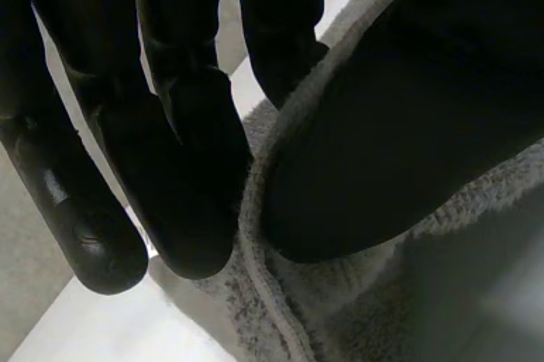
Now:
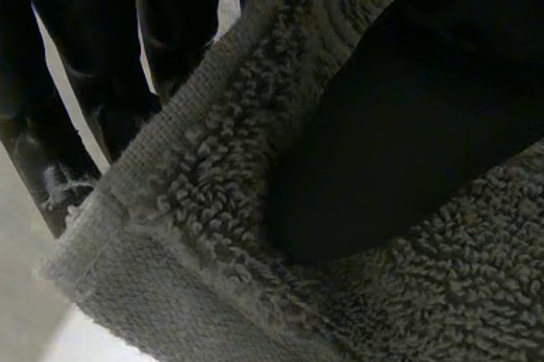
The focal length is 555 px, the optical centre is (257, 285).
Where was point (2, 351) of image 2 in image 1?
[23, 288]
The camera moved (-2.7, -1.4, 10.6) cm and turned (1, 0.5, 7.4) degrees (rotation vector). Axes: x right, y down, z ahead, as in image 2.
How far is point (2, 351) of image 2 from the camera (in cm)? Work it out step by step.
In image 1: (23, 288)
Lens distortion: small
With the camera's turn undone = (23, 288) rotated by (-1, -0.5, -7.4) degrees = (20, 328)
Parallax in y = 328 - 351 = -23 px
Pixels from centre = 328 - 285 = 43 px
Depth = (focal length * move down - pixels from centre * move ahead) / parallax = (555 * (-1.4) - 43 * 10.6) / (-23) = (-777 - 455.8) / (-23) = -1232.8 / (-23) = 53.6 cm
